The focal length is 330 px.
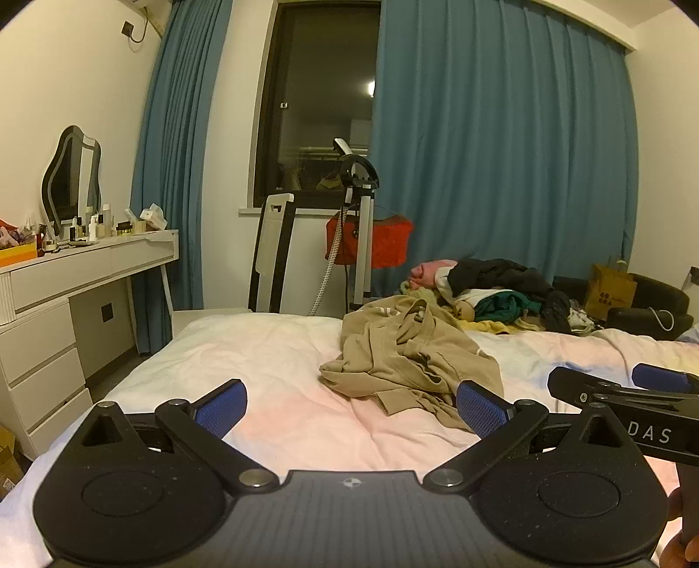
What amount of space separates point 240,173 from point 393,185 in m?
0.809

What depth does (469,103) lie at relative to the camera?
134.1cm

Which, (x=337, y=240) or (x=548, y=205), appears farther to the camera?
(x=548, y=205)

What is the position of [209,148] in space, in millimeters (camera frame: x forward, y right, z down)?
(1525, -775, -849)

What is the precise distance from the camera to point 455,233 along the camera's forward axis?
1547mm

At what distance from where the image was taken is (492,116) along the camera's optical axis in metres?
1.350

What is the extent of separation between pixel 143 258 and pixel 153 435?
1466 mm

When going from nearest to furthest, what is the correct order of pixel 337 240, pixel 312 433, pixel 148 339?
pixel 312 433
pixel 337 240
pixel 148 339

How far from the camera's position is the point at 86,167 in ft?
3.371

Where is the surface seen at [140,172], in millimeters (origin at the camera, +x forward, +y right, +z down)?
(1428, -1162, -726)

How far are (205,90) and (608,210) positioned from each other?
2370 millimetres

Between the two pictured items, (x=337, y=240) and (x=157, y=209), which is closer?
(x=337, y=240)

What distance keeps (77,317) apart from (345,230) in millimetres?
1310

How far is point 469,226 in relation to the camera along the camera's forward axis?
153.5 cm

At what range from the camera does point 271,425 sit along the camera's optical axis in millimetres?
356

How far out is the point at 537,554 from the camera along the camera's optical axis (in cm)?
3.6

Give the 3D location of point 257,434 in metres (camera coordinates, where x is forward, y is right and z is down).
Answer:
(0.337, -0.105, 0.147)

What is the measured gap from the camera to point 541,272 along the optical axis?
1553 mm

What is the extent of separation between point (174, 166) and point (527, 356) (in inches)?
69.06

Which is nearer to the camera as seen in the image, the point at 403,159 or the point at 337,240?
the point at 337,240

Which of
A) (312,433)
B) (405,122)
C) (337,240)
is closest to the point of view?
(312,433)

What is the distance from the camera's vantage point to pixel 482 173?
4.764 ft

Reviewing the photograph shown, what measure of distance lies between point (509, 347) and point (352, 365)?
343 mm
